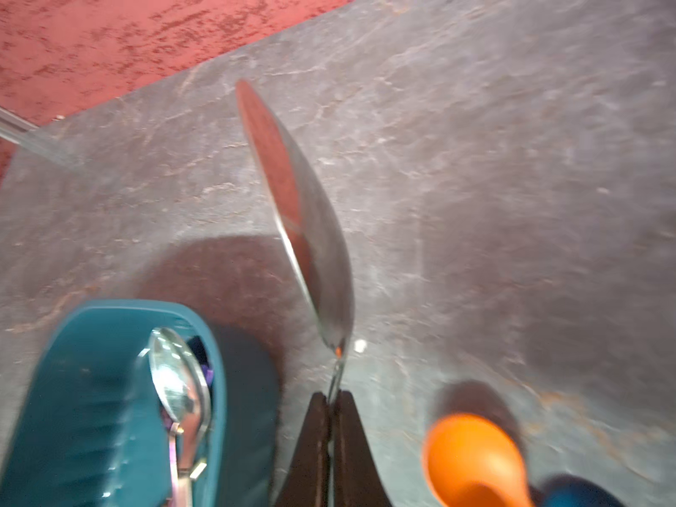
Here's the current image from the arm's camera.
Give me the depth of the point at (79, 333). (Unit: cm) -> 19.1 centimeters
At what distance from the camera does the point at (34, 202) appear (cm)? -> 40.3 centimeters
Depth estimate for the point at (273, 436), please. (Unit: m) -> 0.171 meters
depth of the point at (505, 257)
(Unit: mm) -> 158 millimeters
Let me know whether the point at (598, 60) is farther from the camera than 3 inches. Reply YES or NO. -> YES
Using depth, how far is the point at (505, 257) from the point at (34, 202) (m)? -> 0.596 meters
